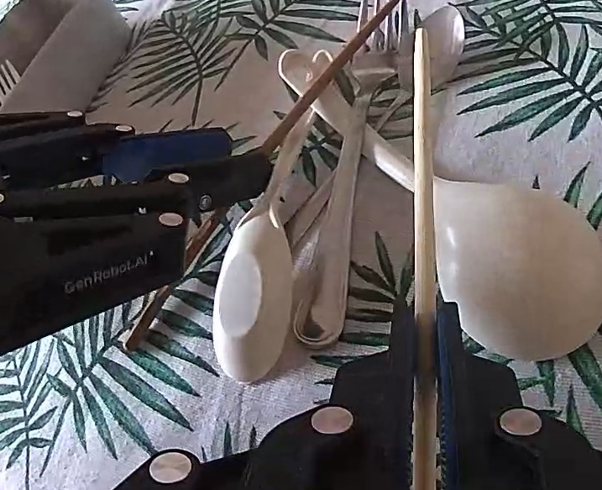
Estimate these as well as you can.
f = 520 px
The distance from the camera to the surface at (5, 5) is 0.534 m.
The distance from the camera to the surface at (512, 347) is 0.145 m.
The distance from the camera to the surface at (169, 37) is 0.313 m.
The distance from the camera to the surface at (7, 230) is 0.115 m.
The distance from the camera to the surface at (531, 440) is 0.072 m.
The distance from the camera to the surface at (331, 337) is 0.175 m.
